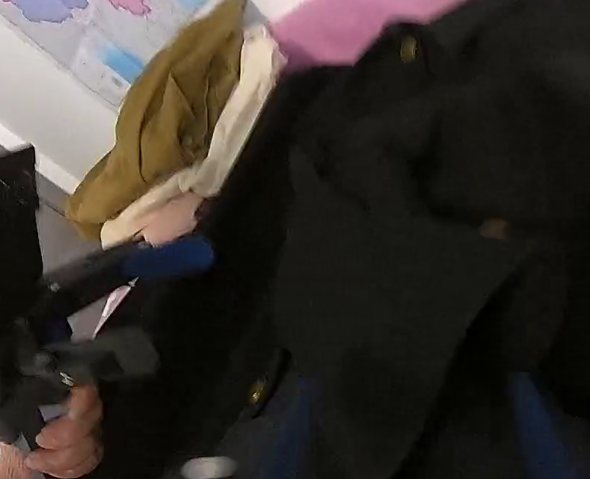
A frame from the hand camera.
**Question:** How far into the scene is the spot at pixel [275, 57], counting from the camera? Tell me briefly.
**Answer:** It's 0.484 m away.

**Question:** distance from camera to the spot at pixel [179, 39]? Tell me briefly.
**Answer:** Its depth is about 0.505 m.

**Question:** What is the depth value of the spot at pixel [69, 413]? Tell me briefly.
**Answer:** The camera is 0.243 m from the spot at pixel [69, 413].

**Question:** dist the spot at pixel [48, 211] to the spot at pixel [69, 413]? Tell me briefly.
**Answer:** Roughly 1.526 m.

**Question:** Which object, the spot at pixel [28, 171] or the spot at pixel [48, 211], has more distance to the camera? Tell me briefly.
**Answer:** The spot at pixel [48, 211] is the farther one.

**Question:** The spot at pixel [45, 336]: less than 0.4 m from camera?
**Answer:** Yes.

